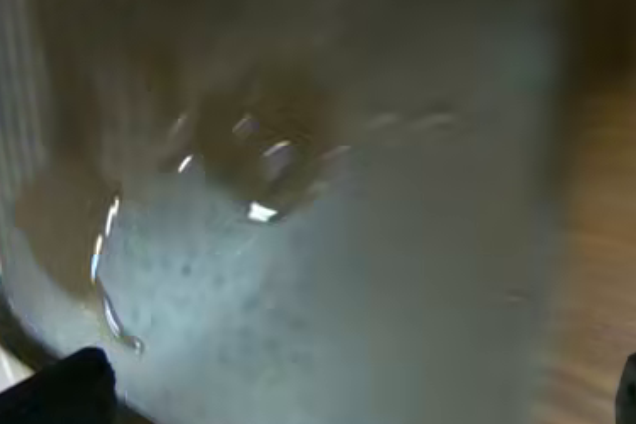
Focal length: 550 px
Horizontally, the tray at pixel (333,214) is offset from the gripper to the left.
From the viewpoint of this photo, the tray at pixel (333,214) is 8.1 in away.
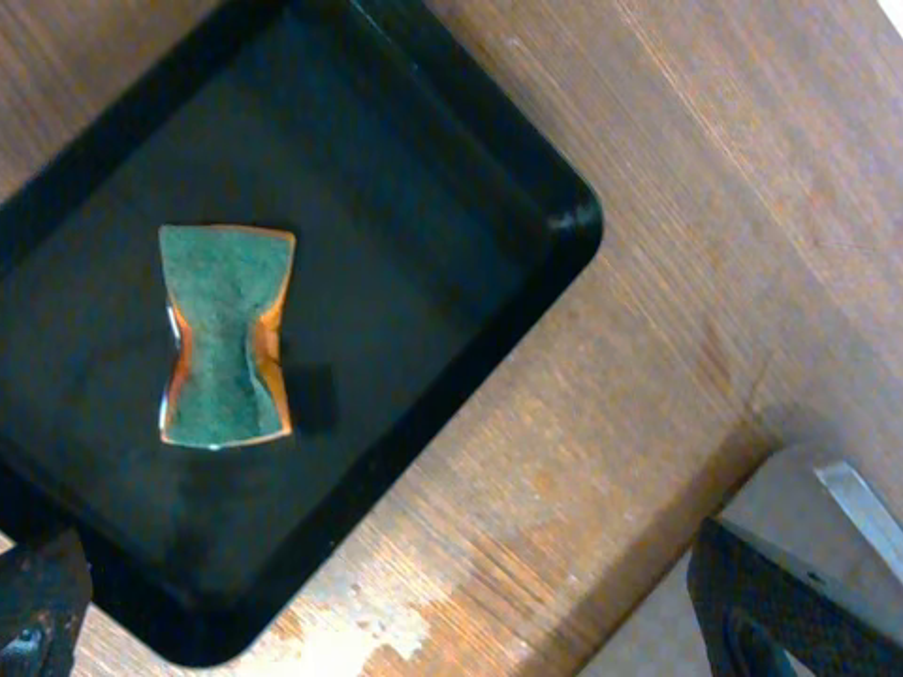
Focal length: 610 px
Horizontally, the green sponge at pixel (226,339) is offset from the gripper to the left.
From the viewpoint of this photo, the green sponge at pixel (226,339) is 10.0 in away.
